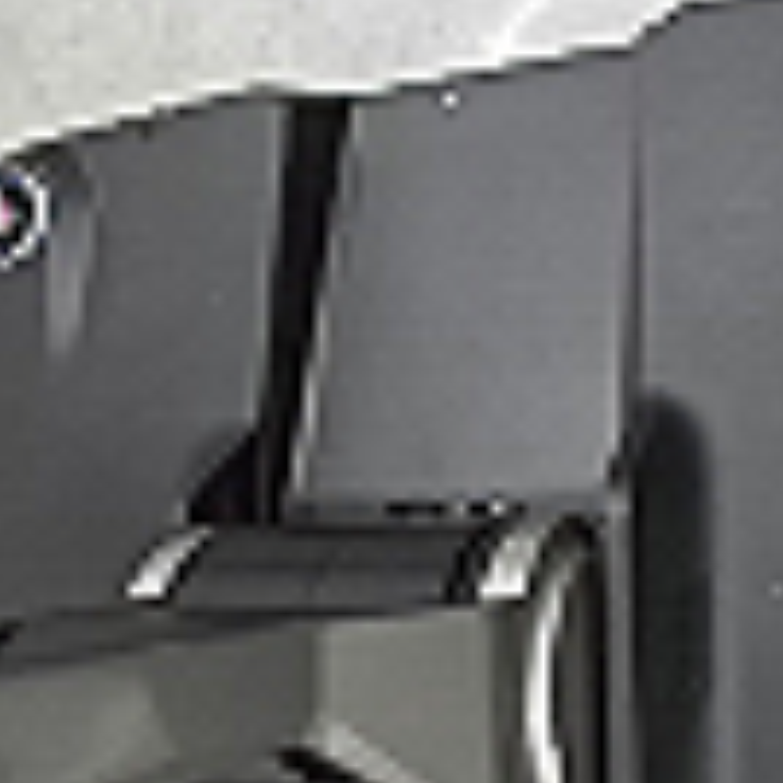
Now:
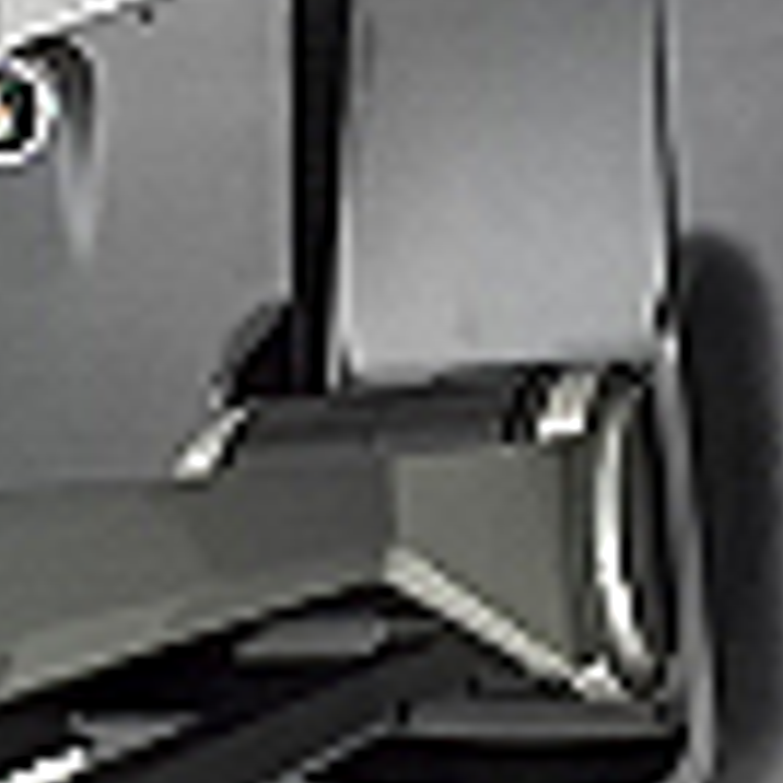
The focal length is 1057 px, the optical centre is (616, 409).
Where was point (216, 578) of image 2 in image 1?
[128, 758]
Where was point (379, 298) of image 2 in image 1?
[347, 425]
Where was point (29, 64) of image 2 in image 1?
[27, 169]
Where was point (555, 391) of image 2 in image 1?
[496, 555]
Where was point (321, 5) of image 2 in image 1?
[316, 133]
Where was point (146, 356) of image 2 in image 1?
[112, 464]
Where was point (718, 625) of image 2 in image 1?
out of view
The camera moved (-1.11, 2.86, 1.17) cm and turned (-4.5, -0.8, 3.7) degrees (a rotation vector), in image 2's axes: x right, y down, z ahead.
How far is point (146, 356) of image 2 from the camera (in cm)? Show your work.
Match in image 1: (112, 464)
Lens distortion: small
With the camera's turn undone = (112, 464) rotated by (4.5, 0.8, -3.7) degrees = (133, 413)
Parallax in y = 413 - 356 = 57 px
Pixels from centre = 413 - 409 = 4 px
Depth = (focal length * move down - pixels from centre * move ahead) / parallax = (1057 * 2.86 - 4 * 1.17) / 57 = (3023.02 - 4.68) / 57 = 3018.34 / 57 = 53.0 cm
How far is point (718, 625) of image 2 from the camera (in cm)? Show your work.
Match in image 1: out of view, so can't triangulate
Estimated depth: about 39.2 cm
